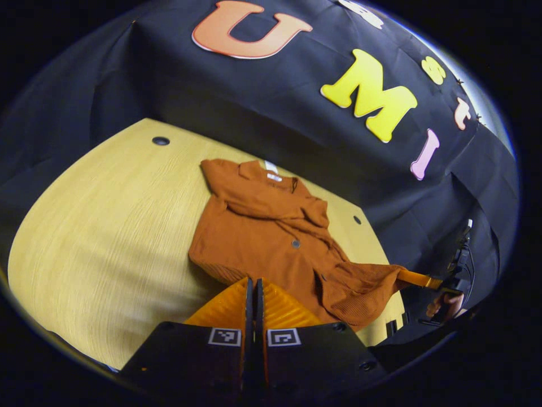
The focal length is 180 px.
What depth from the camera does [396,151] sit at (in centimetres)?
60.3

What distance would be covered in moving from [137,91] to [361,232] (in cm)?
102.6

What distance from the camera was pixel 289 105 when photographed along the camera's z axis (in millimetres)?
469

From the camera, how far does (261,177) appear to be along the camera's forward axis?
20.97 inches

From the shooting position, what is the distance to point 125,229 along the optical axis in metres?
0.215

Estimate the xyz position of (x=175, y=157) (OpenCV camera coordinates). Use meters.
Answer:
(-0.244, -0.134, 0.404)

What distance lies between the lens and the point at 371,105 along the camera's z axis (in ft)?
1.524

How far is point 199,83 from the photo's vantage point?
0.383 m

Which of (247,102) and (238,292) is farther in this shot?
(247,102)

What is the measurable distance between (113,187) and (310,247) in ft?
1.484

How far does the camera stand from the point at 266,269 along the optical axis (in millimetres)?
306

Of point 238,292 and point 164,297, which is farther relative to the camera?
point 164,297

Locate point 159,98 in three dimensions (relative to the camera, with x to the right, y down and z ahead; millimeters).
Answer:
(-344, -382, 397)

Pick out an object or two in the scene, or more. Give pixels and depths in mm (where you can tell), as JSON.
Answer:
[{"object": "yellow wooden table", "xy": [95, 243]}, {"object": "rust-orange buttoned garment", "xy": [259, 232], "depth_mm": 370}]

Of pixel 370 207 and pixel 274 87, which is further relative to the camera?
pixel 370 207

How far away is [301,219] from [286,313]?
37.9 centimetres

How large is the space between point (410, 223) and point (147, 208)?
3.654 feet

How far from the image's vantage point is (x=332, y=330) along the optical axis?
0.059 metres
